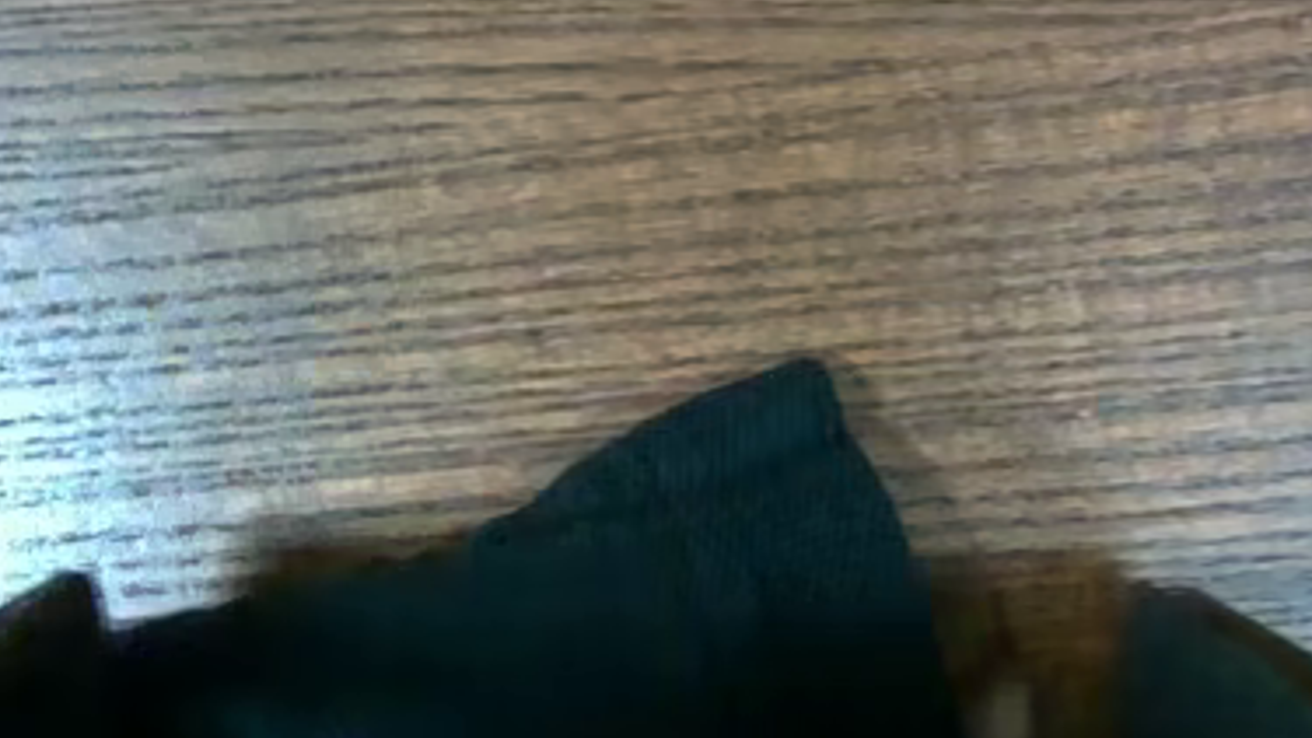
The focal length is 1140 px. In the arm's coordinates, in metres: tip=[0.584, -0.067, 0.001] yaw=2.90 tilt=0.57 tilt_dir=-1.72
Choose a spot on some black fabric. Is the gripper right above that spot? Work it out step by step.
Black fabric: pixel (631, 680)
Going straight down, the gripper lands at: (642, 621)
Error right in the image ≈ -0.001 m
Error up in the image ≈ -0.005 m
Image right, in the arm's axes = (cos(yaw), sin(yaw)) = (cos(2.90), sin(2.90)) = (-0.971, 0.239)
Image up, in the arm's axes = (-sin(yaw), cos(yaw)) = (-0.239, -0.971)
Move = error right · image right + error up · image up = -0.001 · (-0.971, 0.239) + (-0.005) · (-0.239, -0.971) = (0.002, 0.005) m
Goal = tip + move = (0.584, -0.067) + (0.002, 0.005) = (0.586, -0.062) m
Length of the move = √(0.002² + 0.005²) = 0.005 m
Lined up (within 0.02 m)? 0.005 < 0.02, so yes
